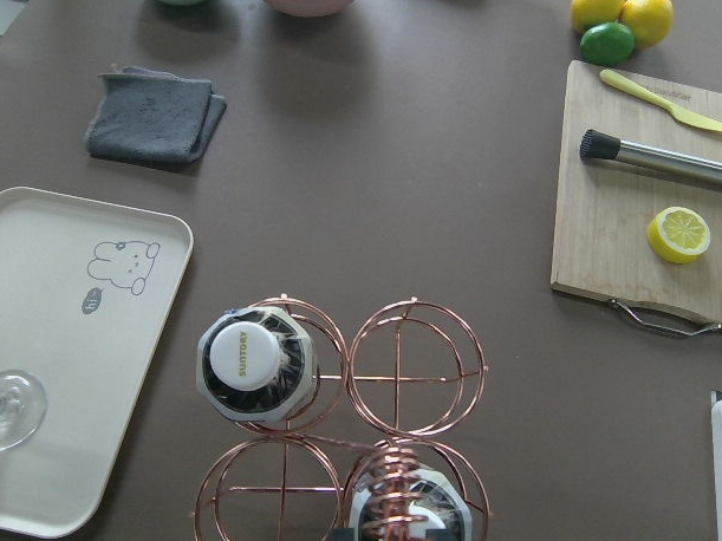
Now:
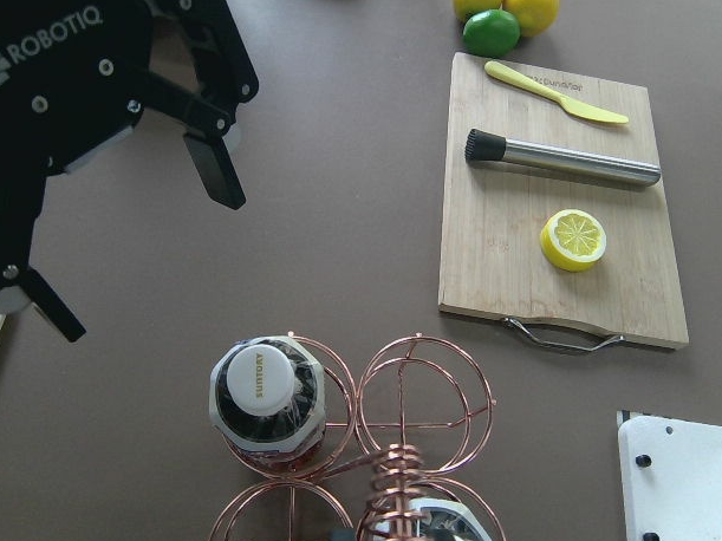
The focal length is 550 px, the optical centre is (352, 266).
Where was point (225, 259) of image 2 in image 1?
[364, 229]
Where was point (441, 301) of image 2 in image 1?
[554, 280]
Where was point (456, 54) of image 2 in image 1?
[573, 62]
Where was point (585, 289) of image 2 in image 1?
[687, 280]
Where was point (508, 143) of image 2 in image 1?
[622, 144]
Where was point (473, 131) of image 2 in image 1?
[590, 131]
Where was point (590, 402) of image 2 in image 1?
[687, 380]
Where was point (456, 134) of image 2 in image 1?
[572, 133]
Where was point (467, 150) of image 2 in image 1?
[582, 148]
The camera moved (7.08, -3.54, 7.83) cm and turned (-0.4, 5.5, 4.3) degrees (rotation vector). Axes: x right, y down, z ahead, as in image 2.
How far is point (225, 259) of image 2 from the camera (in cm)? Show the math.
In image 1: (364, 229)
Lens distortion: small
Corrected for the turn = (364, 229) rotated by (0.4, -5.5, -4.3) degrees = (308, 226)
Disparity in x = 308 - 225 = 83 px
Pixels from centre = 308 - 352 = -44 px
Depth = (focal length * move right - pixels from centre * move ahead) / disparity = (550 * 7.08 - (-44) * 7.83) / 83 = (3894 - (-344.52)) / 83 = 4238.52 / 83 = 51.1 cm
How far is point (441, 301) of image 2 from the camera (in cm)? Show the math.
In image 1: (554, 280)
Lens distortion: small
Corrected for the turn = (554, 280) rotated by (0.4, -5.5, -4.3) degrees = (496, 263)
Disparity in x = 496 - 441 = 55 px
Pixels from centre = 496 - 352 = 144 px
Depth = (focal length * move right - pixels from centre * move ahead) / disparity = (550 * 7.08 - 144 * 7.83) / 55 = (3894 - 1127.52) / 55 = 2766.48 / 55 = 50.3 cm
